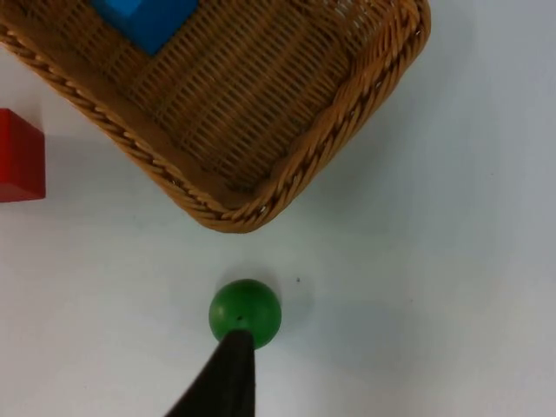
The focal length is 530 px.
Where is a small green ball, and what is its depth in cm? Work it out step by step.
Pixel: (245, 313)
Opposite edges: (210, 305), (280, 319)
Size in pixels = sqrt((280 - 210)^2 + (319 - 305)^2) = 71 px
Physical size: about 4.2 cm
Distance = focal length * physical size / size in pixels = 530 * 4.2 / 71 = 31.4 cm
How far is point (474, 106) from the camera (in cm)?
35.6
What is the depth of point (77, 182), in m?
0.361
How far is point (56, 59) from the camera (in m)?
0.317
